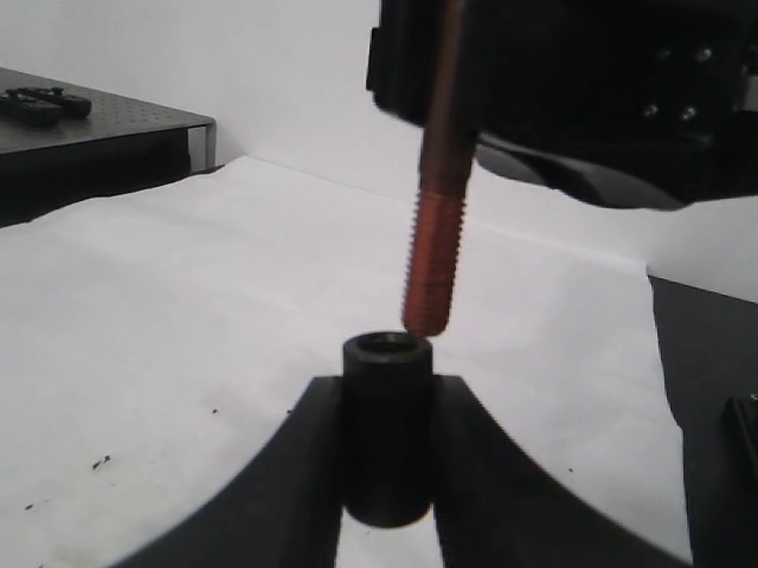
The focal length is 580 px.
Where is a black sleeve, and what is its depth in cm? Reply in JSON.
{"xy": [387, 427], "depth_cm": 10.4}
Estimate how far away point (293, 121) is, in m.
0.844
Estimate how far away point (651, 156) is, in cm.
11.7
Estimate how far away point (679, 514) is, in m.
0.330
